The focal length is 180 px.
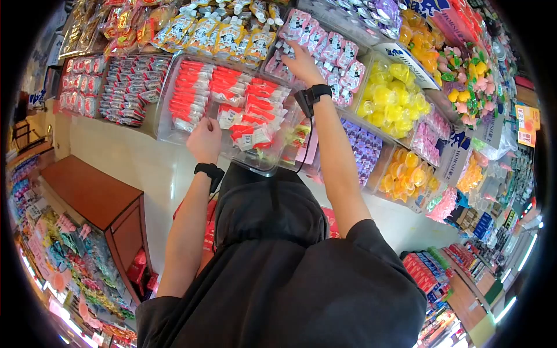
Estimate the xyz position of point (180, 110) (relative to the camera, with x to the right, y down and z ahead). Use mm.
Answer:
(-281, -176, 445)

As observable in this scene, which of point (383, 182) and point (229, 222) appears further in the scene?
point (383, 182)

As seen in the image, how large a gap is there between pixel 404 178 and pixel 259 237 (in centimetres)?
63.8

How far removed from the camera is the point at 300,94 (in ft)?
1.297

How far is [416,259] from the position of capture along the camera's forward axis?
1930mm

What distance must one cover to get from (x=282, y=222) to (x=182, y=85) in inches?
18.52

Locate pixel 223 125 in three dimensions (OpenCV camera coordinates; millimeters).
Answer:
(-163, -139, 521)

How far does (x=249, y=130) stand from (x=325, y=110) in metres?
0.239

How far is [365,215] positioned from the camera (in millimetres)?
299

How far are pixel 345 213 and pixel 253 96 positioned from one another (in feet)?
1.252

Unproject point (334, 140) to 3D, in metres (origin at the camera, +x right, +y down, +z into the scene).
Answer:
(0.117, -0.061, 0.345)

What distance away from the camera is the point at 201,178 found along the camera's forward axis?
1.242 feet

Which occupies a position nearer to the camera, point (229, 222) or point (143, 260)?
point (229, 222)

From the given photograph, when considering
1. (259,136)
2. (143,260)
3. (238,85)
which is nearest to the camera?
(238,85)

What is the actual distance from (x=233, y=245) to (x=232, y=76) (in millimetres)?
427

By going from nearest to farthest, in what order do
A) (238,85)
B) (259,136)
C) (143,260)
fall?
(238,85)
(259,136)
(143,260)

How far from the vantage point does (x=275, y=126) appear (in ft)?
1.664

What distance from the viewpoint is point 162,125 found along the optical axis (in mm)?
442

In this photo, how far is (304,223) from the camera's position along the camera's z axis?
0.419 meters

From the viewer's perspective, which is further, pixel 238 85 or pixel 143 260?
pixel 143 260

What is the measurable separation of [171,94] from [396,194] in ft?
3.145

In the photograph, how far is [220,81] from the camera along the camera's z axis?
1.426 ft

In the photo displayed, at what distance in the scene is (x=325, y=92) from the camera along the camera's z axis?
0.344 metres
